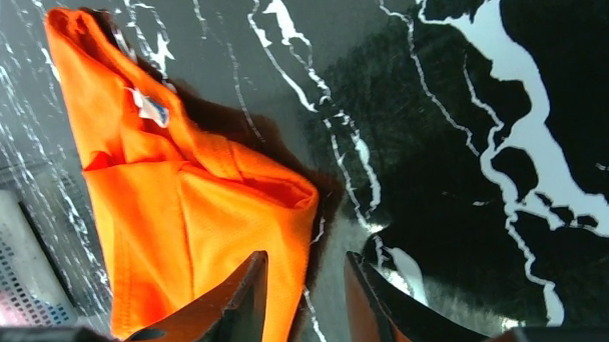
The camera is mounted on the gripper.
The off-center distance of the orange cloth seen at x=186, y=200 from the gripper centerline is 59 millimeters left.
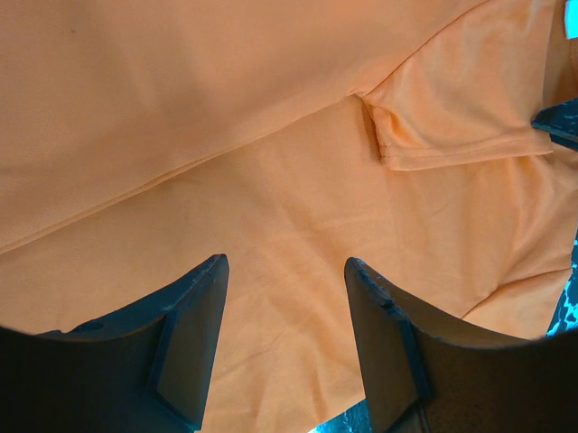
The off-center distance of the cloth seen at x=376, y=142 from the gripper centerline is 57 millimeters right.
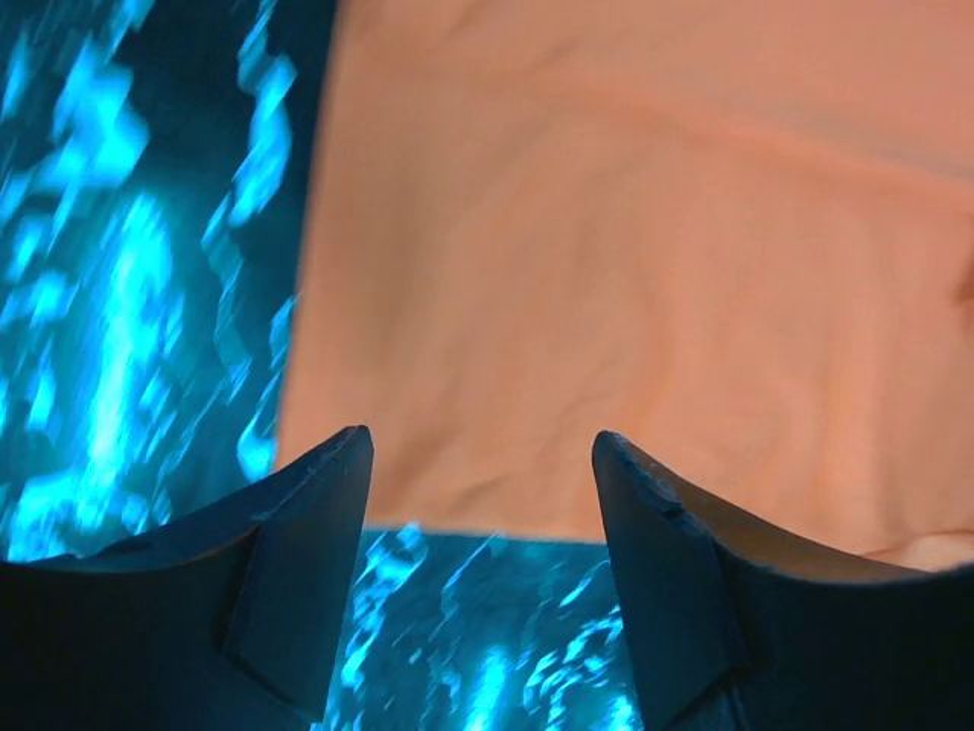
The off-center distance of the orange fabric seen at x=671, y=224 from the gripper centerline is 87 millimeters right.
